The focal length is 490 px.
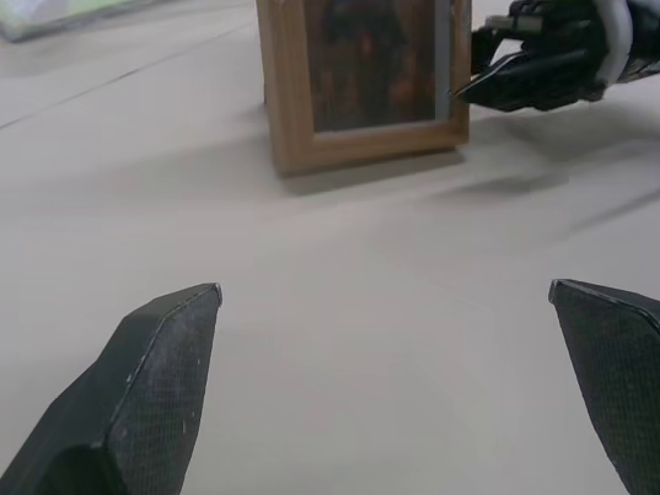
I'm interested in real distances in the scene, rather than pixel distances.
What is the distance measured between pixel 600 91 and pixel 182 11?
14.70 inches

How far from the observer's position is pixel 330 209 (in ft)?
0.843

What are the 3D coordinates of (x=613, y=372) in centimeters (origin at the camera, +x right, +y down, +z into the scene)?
(4.7, 2.1, 7.8)

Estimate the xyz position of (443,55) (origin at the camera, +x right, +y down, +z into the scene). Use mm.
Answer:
(63, -107, 271)

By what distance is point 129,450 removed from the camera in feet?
0.196

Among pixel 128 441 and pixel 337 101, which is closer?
pixel 128 441

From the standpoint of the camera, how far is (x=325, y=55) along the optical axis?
255mm

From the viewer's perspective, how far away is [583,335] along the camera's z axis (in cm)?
8.9

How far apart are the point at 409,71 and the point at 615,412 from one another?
230 millimetres

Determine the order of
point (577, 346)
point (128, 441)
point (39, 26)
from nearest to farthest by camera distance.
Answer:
point (128, 441) < point (577, 346) < point (39, 26)

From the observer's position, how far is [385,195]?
0.886 feet

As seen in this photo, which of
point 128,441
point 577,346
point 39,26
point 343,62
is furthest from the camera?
point 39,26

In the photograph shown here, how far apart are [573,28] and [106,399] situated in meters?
0.287

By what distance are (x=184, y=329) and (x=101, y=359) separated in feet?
0.052

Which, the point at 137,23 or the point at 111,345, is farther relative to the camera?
the point at 137,23

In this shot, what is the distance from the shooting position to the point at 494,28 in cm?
29.7

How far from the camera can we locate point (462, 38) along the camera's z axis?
0.882ft

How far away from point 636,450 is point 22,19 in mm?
491

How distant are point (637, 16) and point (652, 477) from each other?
27.4cm

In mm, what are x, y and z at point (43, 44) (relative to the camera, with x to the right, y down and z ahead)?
(-227, -161, 386)

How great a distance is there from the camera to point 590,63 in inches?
10.12

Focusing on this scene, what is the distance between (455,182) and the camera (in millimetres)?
284

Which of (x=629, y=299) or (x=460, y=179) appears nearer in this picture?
(x=629, y=299)
